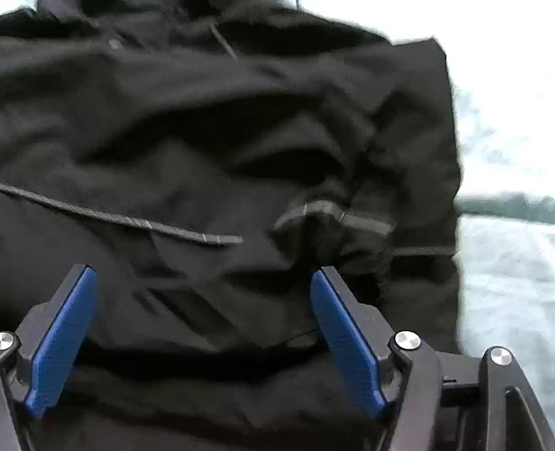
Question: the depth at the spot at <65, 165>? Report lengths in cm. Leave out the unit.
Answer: 15.8

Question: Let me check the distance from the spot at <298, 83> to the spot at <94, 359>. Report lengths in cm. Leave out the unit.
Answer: 17.2

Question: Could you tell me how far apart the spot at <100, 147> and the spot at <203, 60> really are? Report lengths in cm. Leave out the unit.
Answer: 7.8

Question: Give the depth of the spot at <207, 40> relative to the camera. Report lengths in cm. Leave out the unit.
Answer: 21.2

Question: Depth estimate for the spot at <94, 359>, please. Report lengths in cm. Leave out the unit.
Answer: 13.8

